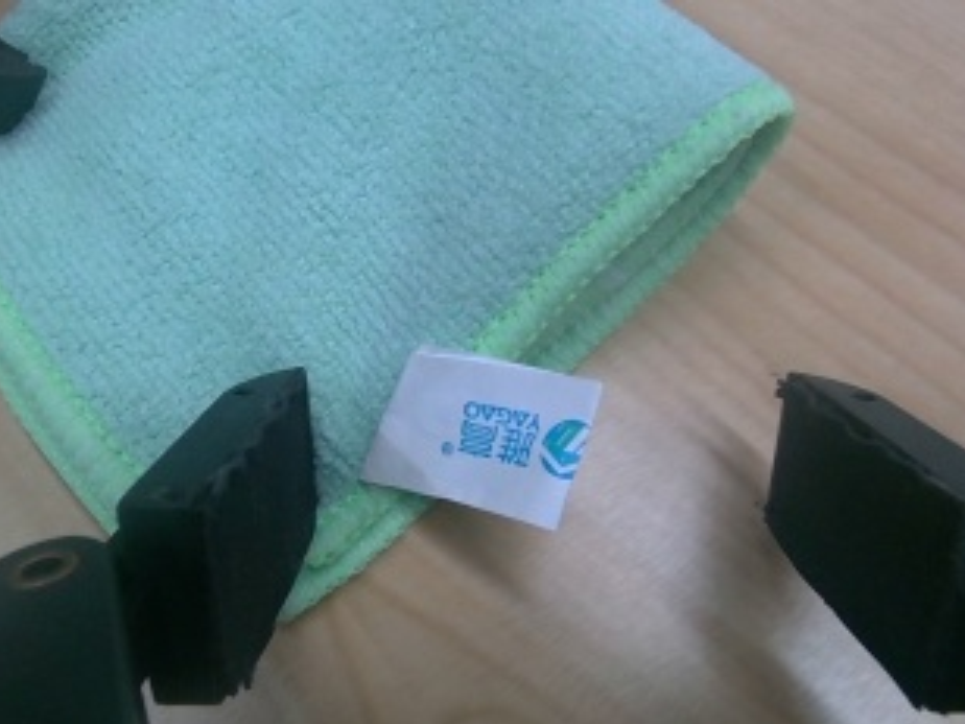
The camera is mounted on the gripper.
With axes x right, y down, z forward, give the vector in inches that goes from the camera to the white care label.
[0.0, 0.3, 3.5]
